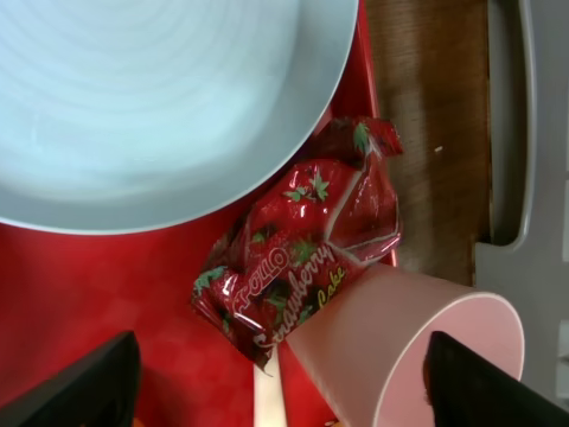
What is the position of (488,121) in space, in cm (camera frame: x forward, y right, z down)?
(23.3, 12.5, -5.6)

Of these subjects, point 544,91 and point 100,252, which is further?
point 544,91

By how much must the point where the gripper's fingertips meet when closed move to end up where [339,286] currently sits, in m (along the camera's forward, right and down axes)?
(0.049, 0.021, -0.007)

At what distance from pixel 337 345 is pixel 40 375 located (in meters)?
0.11

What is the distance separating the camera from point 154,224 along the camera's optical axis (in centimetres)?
13.5

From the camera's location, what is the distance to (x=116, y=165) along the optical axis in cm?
14.2

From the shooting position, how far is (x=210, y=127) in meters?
0.15

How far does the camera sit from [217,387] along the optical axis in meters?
0.18

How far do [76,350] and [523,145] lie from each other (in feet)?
0.81

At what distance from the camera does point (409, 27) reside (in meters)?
0.20

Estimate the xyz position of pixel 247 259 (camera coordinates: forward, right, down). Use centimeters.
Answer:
(13.5, -1.3, 1.6)

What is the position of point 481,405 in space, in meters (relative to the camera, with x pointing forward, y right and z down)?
(0.069, 0.036, 0.035)

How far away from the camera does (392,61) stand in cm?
19.8

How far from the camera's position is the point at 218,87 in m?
0.15

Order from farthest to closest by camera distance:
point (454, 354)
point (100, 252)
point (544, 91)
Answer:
point (544, 91) > point (100, 252) > point (454, 354)

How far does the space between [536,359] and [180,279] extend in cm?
22.6

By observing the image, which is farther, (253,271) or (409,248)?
(409,248)

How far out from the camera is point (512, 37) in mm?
207

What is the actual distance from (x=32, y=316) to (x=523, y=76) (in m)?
0.26

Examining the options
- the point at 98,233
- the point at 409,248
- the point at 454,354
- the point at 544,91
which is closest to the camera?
the point at 454,354

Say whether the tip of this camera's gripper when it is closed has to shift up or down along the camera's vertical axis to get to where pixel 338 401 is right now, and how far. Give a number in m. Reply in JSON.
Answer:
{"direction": "down", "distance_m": 0.030}

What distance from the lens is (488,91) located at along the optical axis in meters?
0.23

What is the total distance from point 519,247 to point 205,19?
0.21m

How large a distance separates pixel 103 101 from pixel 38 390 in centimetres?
10.3

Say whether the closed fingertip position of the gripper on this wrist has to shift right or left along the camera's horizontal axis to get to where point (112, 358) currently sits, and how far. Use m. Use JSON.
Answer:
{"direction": "left", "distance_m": 0.036}

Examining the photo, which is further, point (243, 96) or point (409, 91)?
point (409, 91)

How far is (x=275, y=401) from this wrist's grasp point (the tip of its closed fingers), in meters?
0.12
